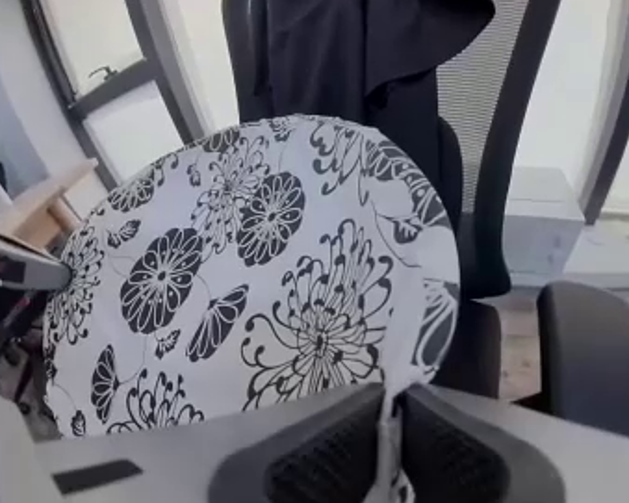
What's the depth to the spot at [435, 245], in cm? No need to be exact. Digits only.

12

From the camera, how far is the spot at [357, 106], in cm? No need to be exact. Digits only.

33

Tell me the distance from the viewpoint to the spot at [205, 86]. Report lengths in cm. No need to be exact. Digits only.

110

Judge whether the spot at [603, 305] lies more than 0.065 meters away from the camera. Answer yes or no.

yes

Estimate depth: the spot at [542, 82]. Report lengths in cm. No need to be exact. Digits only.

59

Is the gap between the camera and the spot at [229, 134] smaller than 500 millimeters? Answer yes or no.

yes

